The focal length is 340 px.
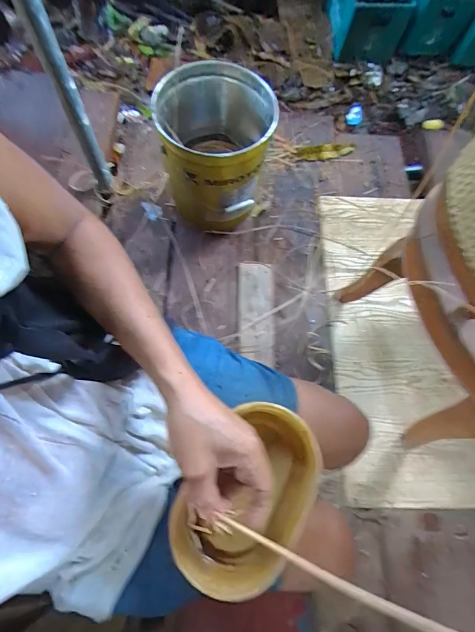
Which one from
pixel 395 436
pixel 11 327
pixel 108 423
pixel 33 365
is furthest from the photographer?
pixel 395 436

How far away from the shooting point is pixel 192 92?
0.892 meters

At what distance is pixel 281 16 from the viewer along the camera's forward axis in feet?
6.251

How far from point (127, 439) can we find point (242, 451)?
0.164m

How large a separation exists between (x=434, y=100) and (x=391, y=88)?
0.225 meters

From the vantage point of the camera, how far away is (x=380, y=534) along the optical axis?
815 millimetres

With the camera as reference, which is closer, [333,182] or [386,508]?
[386,508]

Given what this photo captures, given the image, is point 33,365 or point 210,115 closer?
point 33,365

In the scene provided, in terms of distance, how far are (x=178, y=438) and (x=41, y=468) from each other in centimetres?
12.4

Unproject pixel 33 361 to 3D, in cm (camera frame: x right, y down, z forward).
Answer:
(-17.6, 3.9, 29.4)

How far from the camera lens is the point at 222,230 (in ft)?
3.437

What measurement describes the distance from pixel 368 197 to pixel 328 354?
60.9cm

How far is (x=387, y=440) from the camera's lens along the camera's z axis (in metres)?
0.888

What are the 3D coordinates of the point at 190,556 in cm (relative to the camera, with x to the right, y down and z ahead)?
(-5.0, 25.3, 35.8)

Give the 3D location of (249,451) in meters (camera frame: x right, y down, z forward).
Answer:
(0.011, 0.120, 0.301)

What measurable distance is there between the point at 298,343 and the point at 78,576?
70.4 centimetres

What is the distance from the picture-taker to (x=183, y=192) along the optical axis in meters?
0.939

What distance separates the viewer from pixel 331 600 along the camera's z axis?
0.759 metres

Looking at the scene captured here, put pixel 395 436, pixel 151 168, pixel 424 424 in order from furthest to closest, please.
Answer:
1. pixel 151 168
2. pixel 395 436
3. pixel 424 424

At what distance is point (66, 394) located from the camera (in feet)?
1.063

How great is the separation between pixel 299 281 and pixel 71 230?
2.531 ft

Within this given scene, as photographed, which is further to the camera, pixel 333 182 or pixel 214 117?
pixel 333 182

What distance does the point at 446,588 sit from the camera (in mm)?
767
